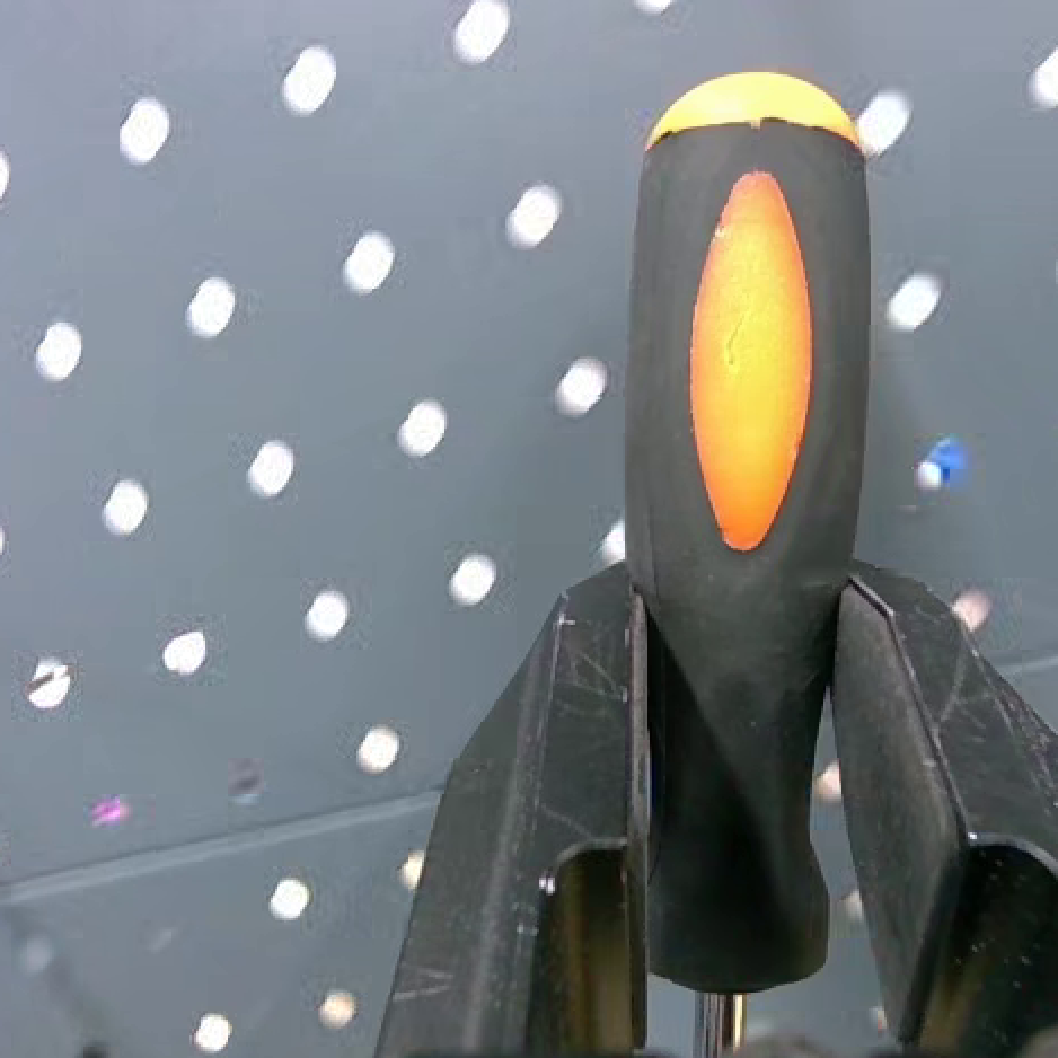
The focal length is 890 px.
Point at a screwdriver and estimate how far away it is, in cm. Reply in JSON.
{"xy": [754, 258], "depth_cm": 7.8}
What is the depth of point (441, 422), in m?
0.130
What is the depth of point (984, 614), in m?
0.136
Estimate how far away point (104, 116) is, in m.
0.120
